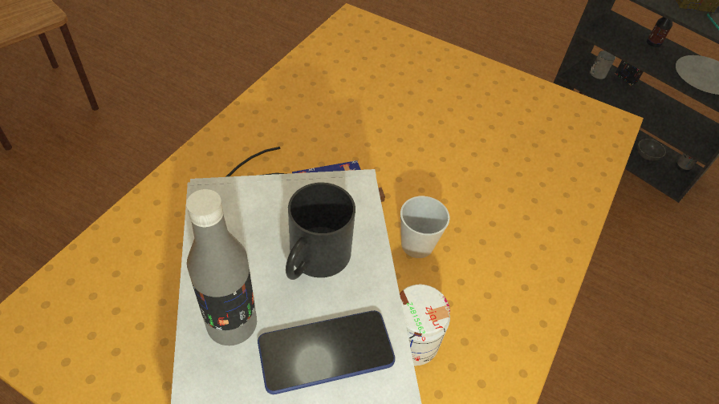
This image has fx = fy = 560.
Determine the distance from the mug at column 319, row 217 to the phone at column 324, row 352. Reply in plain English.
They're about 185 mm apart.

What is the depth value of the jar at column 424, row 321? Reply in plain English.
The jar at column 424, row 321 sits about 802 mm away.

what's the gap in depth from the phone at column 324, row 352 to the cup at column 422, row 221
Reply in plain English.
The cup at column 422, row 221 sits 369 mm further back.

What's the distance to the mug at column 319, row 217 from the camera position? Reply in plain English.
751 mm, roughly.

